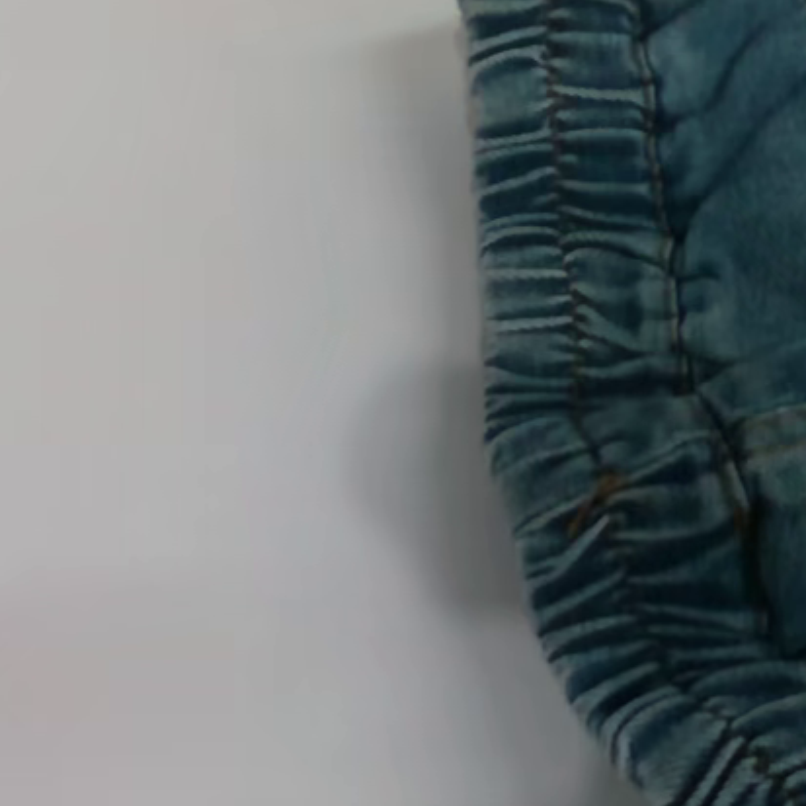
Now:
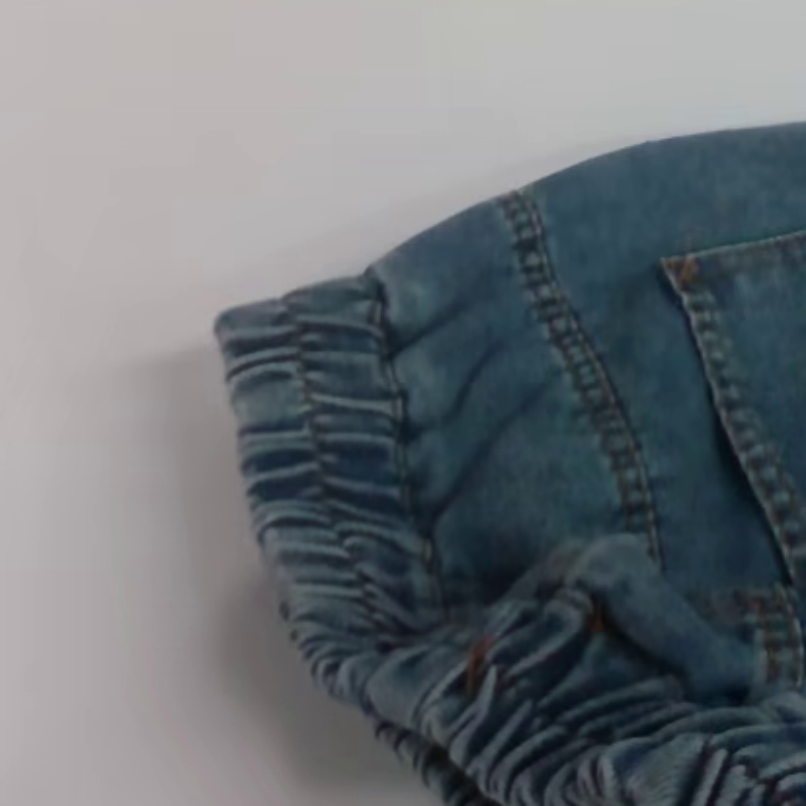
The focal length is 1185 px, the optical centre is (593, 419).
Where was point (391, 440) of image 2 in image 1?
[641, 132]
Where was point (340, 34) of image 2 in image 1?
out of view
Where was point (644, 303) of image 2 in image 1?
out of view
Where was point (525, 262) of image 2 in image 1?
out of view
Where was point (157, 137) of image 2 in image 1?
out of view
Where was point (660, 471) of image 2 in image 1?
out of view
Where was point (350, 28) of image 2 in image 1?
out of view
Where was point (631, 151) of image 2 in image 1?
out of view
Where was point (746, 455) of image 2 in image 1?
out of view
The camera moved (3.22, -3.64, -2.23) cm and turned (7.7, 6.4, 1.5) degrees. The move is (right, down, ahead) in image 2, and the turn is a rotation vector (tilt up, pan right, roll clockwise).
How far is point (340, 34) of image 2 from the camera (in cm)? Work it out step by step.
Match in image 1: out of view, so can't triangulate
Depth ≈ 38.8 cm
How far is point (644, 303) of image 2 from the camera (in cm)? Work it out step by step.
Match in image 1: out of view, so can't triangulate
Depth ≈ 34.5 cm
